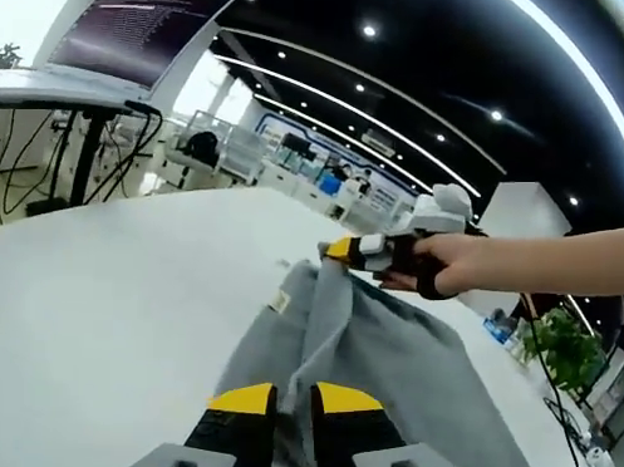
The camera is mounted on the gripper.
**Question:** Could you estimate how far the surface at (182, 203) is from the camera in mm? A rough figure will do.
**Answer:** 391 mm.

**Question:** Where along the depth axis is the surface at (152, 413), counting from the camera in mm? A rough figure will do.
**Answer:** About 92 mm.

**Question:** Which one is farther, camera-wise: the small pale tag at (279, 304) or the surface at (349, 96)?
**Answer:** The more distant is the surface at (349, 96).

**Question:** How far does the surface at (256, 109) lie from the point of view of this shot in mm? A rough figure will do.
**Answer:** 5704 mm.

**Question:** Which of the surface at (465, 389) and the surface at (450, 402) is the camera farther from?
**Answer:** the surface at (465, 389)

**Question:** Distance of the small pale tag at (279, 304) relative to the surface at (256, 109) in mm? A rough figure will do.
**Answer:** The distance is about 6339 mm.

